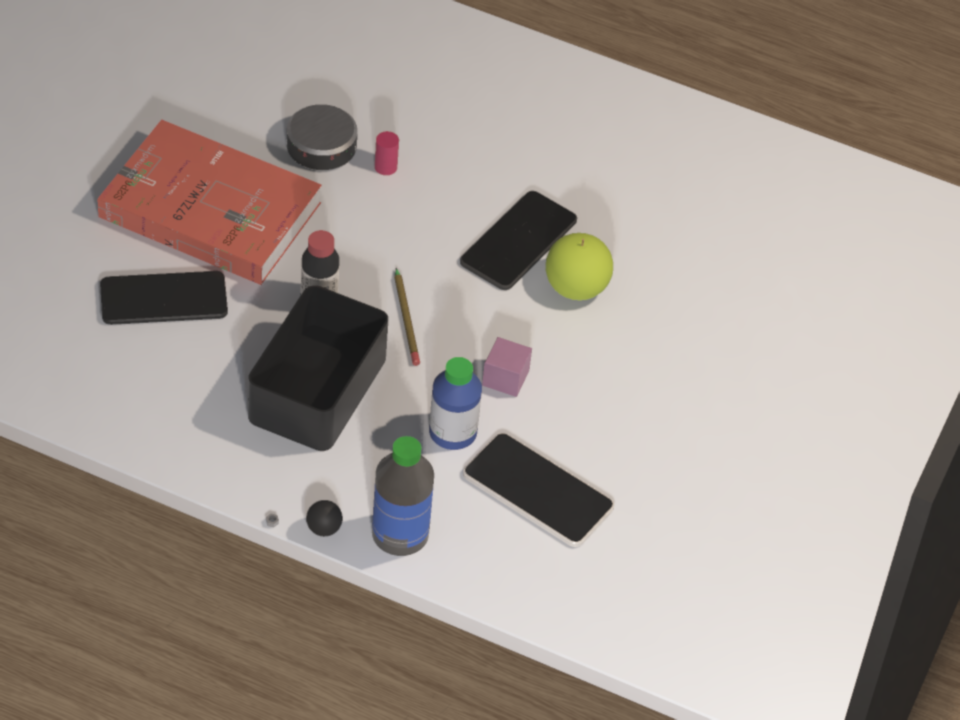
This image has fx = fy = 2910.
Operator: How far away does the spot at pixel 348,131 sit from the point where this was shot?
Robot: 11.4 feet.
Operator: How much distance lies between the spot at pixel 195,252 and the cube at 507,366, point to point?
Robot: 1.3 feet.
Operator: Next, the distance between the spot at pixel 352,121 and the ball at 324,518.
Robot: 2.0 feet.
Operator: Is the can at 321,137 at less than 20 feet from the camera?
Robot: Yes.
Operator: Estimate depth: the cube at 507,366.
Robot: 10.7 feet.
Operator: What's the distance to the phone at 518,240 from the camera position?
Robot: 11.3 feet.
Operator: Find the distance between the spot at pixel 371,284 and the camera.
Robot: 11.1 feet.
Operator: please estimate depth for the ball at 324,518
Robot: 10.2 feet.
